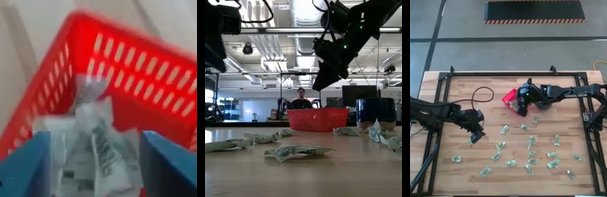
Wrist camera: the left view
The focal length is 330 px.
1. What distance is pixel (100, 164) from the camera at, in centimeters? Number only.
20
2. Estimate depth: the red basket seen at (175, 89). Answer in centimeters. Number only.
21
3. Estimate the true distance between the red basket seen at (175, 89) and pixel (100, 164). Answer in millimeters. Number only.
66
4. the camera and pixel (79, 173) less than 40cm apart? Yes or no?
yes
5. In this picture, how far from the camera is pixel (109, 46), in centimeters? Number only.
20
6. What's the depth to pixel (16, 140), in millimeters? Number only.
173
